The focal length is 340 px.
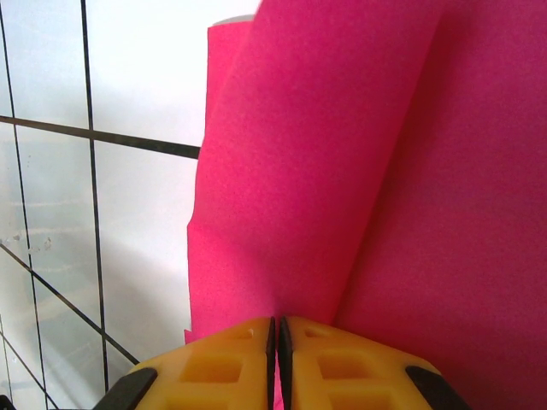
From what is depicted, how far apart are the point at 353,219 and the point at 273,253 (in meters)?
0.024

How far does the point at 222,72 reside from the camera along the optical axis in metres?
0.093

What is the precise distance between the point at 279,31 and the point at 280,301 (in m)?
0.067

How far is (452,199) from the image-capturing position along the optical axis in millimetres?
63

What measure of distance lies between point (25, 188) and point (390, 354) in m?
0.235

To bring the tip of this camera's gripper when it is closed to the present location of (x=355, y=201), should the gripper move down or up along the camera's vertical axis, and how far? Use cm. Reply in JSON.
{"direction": "up", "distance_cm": 3.6}

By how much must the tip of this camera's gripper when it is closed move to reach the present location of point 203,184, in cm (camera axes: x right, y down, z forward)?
(-2.3, -4.2, 0.8)

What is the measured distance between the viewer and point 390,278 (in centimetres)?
7.3

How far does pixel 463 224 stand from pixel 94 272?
0.165 m

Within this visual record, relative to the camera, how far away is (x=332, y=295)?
0.271 ft

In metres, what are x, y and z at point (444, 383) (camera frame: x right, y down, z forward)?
(0.029, 0.030, 0.058)

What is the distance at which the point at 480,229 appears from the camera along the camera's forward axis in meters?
0.061

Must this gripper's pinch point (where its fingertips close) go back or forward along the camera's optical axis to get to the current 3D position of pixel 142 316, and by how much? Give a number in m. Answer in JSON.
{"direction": "forward", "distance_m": 0.051}

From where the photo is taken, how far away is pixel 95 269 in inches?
6.52

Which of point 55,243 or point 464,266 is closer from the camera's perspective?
point 464,266

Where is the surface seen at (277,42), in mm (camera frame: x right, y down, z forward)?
(1, -39, 78)

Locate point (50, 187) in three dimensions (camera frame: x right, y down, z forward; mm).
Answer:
(-123, -12, 185)

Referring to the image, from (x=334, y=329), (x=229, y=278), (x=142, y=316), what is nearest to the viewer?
(x=334, y=329)

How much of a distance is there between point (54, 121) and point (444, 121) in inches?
7.08

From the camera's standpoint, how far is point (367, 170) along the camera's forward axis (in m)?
0.071

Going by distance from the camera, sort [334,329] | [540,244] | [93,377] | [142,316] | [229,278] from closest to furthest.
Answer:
[540,244]
[334,329]
[229,278]
[142,316]
[93,377]

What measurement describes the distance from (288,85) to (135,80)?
0.228ft

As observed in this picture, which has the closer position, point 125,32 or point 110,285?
point 125,32

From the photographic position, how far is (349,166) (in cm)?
7.3

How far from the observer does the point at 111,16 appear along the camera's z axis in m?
0.123

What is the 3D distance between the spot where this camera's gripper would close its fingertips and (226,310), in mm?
20
